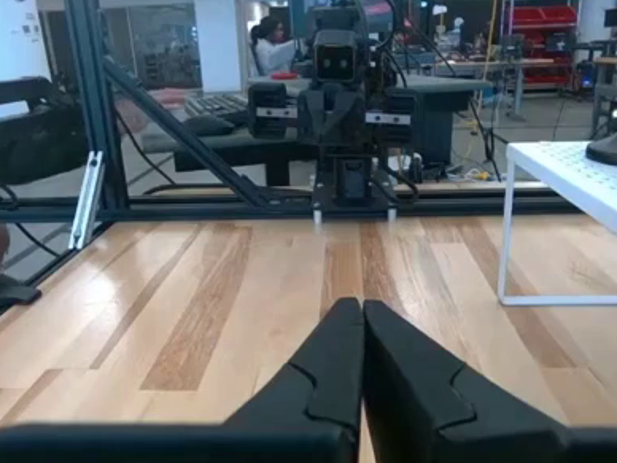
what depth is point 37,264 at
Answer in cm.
Approximately 66.2 centimetres.
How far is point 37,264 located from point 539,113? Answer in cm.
Approximately 437.6 centimetres.
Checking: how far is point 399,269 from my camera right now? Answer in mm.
Approximately 586 millimetres.
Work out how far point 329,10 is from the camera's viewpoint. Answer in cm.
Approximately 59.3 centimetres.
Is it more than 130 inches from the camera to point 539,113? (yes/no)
Yes.
